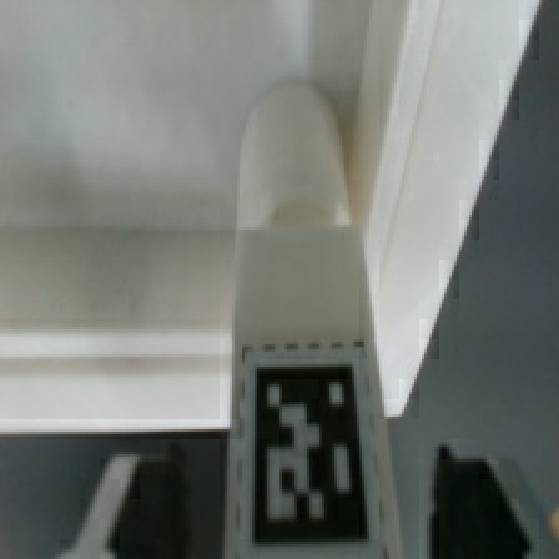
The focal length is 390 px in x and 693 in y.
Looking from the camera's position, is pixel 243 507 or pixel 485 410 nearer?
pixel 243 507

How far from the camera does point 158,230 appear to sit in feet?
0.45

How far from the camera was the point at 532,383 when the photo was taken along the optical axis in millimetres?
201

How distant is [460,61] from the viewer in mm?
86

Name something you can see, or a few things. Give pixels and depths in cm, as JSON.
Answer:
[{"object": "leg", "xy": [305, 375], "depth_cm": 8.3}]

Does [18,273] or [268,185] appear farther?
[18,273]

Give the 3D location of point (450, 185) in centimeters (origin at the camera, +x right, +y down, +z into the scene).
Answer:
(4.3, -1.3, 10.2)

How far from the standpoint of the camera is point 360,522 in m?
0.06

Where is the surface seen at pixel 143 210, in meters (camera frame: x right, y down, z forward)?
(-0.048, -0.012, 0.135)

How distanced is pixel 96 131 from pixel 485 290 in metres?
0.15

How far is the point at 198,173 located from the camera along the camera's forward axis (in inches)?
5.09

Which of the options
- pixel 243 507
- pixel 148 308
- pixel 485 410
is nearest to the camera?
pixel 243 507

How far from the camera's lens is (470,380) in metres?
0.20

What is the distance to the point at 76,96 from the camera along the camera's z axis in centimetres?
11.6

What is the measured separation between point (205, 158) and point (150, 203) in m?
0.02

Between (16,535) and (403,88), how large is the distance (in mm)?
282

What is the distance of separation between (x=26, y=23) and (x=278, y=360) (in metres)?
0.09

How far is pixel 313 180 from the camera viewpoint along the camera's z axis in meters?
0.10
